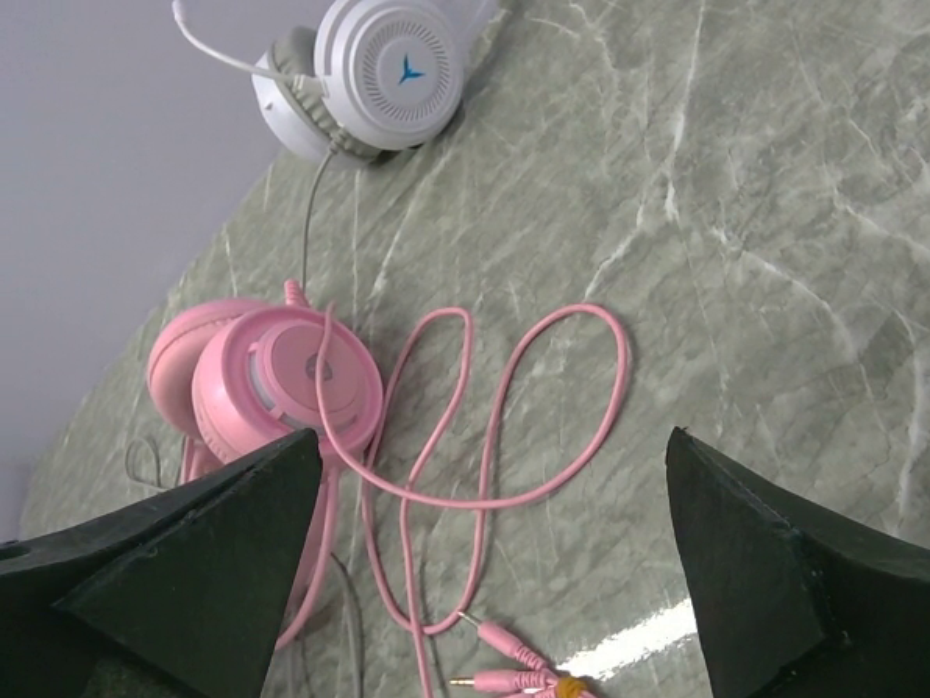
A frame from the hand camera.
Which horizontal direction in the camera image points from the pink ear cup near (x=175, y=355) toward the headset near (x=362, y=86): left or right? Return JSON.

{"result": "right"}

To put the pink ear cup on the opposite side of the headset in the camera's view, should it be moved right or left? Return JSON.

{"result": "right"}

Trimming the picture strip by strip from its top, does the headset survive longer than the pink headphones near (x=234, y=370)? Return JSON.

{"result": "no"}

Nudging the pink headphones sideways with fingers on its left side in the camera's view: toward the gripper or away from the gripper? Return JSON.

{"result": "toward the gripper"}

